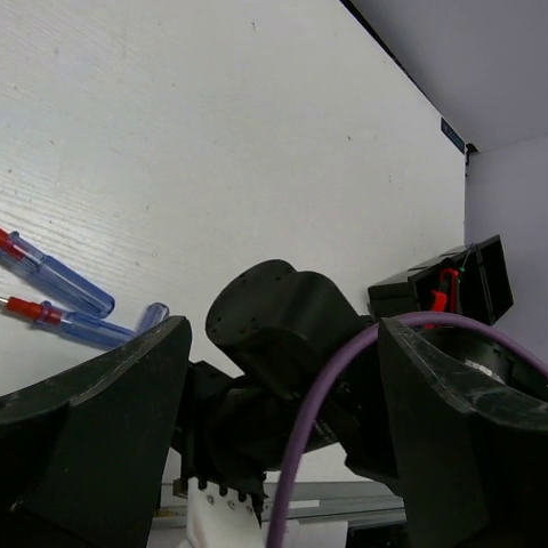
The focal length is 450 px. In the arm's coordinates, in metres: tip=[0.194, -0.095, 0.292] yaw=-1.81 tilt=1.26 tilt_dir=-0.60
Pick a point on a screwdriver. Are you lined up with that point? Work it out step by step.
Screwdriver: pixel (47, 273)
Going straight down, the gripper lands at: (18, 352)
Gap right in the image ~ 0.008 m
Gap up in the image ~ 0.061 m
Image right, in the arm's axes = (cos(yaw), sin(yaw)) = (cos(-1.81), sin(-1.81)) = (-0.237, -0.972)
Image up, in the arm's axes = (-sin(yaw), cos(yaw)) = (0.972, -0.237)
Move = gap right * image right + gap up * image up = 0.008 * (-0.237, -0.972) + 0.061 * (0.972, -0.237) = (0.057, -0.022) m
New position = tip + move = (0.194, -0.095) + (0.057, -0.022) = (0.251, -0.117) m
Length of the move = sqrt(0.057**2 + (-0.022)**2) = 0.061 m
Lined up (within 0.02 m)? 0.061 >= 0.02, so no
